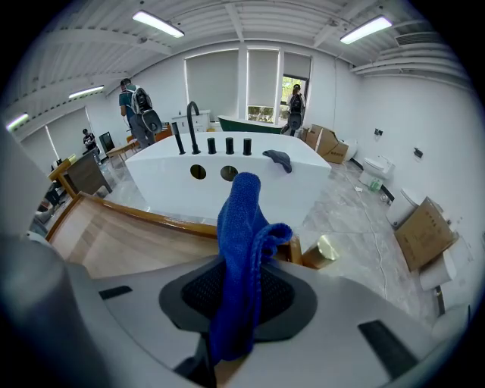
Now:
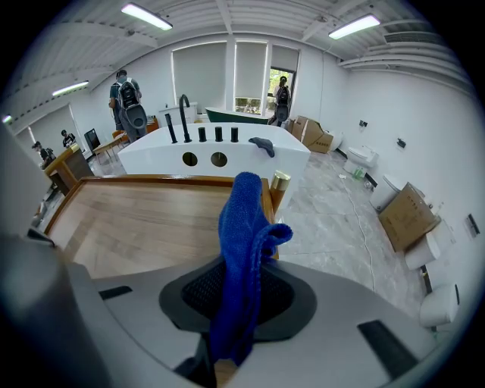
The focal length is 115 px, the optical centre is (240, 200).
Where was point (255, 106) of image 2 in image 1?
[268, 114]
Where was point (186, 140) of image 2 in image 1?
[195, 151]
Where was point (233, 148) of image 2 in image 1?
[246, 161]
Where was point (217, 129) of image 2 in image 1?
[228, 140]
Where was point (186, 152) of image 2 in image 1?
[194, 165]
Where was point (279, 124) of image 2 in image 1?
[292, 133]
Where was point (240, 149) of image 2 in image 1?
[253, 163]
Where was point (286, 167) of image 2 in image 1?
[303, 182]
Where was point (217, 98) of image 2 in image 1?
[229, 107]
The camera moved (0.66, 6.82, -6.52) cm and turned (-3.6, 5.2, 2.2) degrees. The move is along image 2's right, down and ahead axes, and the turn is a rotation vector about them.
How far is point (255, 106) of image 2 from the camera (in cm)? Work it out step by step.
Same point in image 1: (268, 114)
Lens distortion: too large to triangulate
Estimated depth ≈ 276.4 cm
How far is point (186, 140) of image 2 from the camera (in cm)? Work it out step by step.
Same point in image 1: (195, 151)
Lens distortion: too large to triangulate
Estimated depth ≈ 64.7 cm
